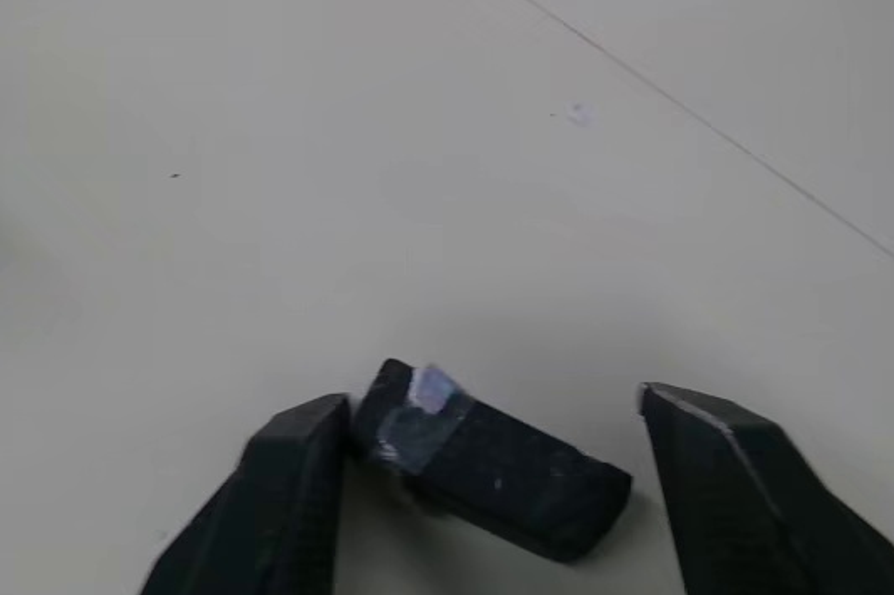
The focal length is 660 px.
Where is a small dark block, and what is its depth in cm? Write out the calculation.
Position in the image: (495, 461)
Edges: (365, 397), (608, 532)
Apparent span = √((608 − 365)² + (532 − 397)²) = 278 px
True span ≈ 3.8 cm
Depth = focal length × true span / apparent span = 660 × 3.8 / 278 = 9.0 cm
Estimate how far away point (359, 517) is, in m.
0.095
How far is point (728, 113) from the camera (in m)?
0.141
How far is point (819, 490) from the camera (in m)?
0.069
